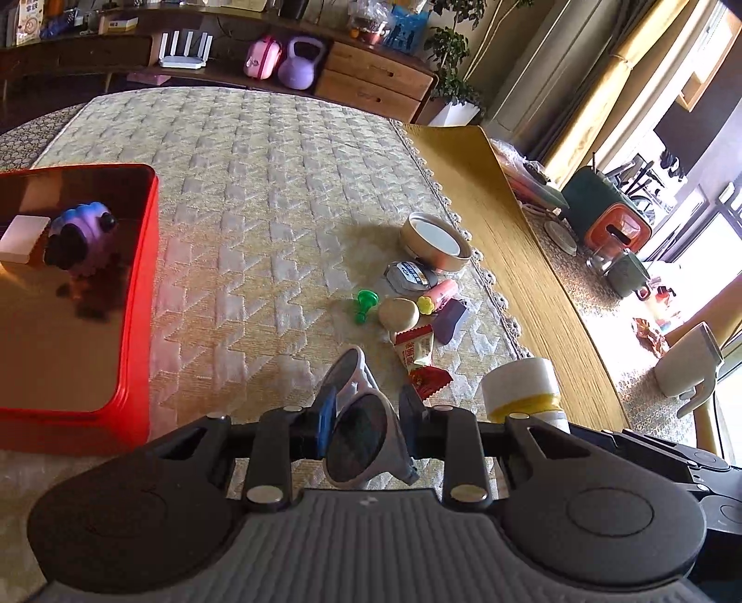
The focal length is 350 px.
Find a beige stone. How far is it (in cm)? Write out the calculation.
Location: (399, 313)
Opposite edges: (378, 315), (419, 315)
Size in pixels = 419 - 378 = 41 px
Real size ~ 3.1 cm
Depth = focal length * real size / size in pixels = 350 * 3.1 / 41 = 26.5 cm
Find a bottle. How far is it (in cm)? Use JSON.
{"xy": [520, 385], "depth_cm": 16.3}
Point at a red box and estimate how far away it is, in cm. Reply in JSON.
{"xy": [139, 288], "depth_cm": 15.8}
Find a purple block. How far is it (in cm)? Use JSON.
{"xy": [450, 320], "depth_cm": 28.6}
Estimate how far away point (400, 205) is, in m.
0.40
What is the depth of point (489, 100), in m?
1.56
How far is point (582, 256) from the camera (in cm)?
58.9
